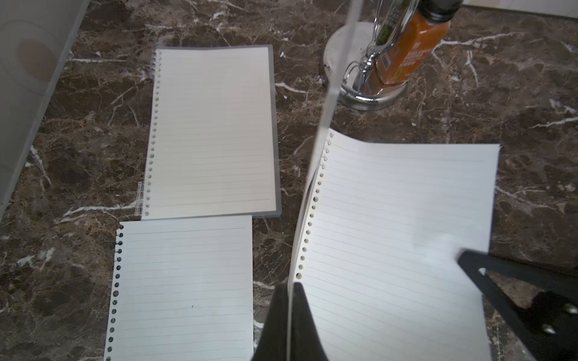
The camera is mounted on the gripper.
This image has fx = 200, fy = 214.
The lined page @ column 181, row 310 from the notebook @ column 211, row 172, distance, in mm? Roughly is fine. 166 millimetres.
Estimate the physical length of the notebook @ column 211, row 172 from the picture. (Unit: mm) Roughly is fine. 259 millimetres.
I'm about to grab the notebook @ column 211, row 172. How wide is it, in mm? Roughly is fine. 185 millimetres.
What's the camera depth reading for the lined page @ column 181, row 310, in mm? Roughly is fine. 249 millimetres.
